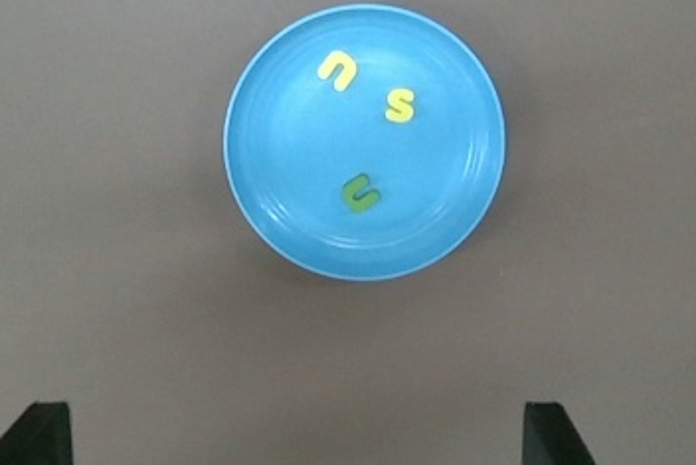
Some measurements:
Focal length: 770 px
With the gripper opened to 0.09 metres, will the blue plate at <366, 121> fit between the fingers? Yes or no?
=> no
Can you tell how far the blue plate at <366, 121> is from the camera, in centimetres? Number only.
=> 55.4
